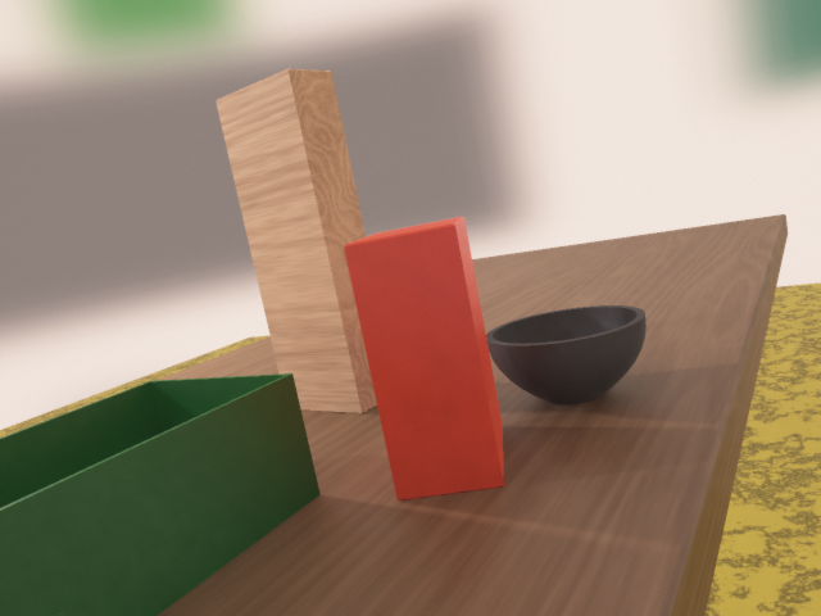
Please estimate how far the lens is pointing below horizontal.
8 degrees
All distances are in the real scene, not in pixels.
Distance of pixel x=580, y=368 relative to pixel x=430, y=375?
9.0 centimeters
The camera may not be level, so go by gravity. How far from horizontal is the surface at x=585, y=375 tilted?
59 degrees
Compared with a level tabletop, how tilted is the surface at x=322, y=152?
90 degrees
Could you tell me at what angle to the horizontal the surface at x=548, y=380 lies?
58 degrees
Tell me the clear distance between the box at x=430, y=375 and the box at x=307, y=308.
6.8 centimeters
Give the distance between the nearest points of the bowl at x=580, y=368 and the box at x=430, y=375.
0.9 centimeters
